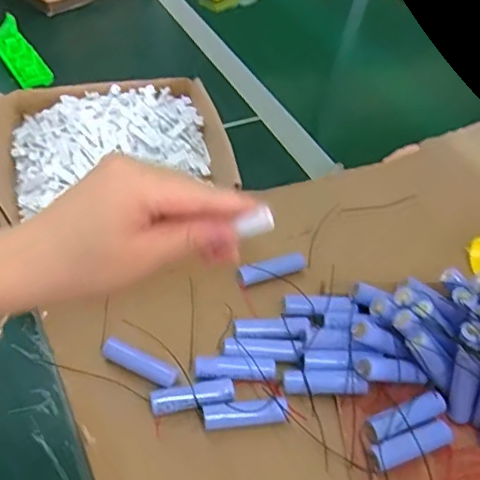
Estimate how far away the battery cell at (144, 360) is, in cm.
46.3
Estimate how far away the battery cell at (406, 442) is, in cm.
41.9
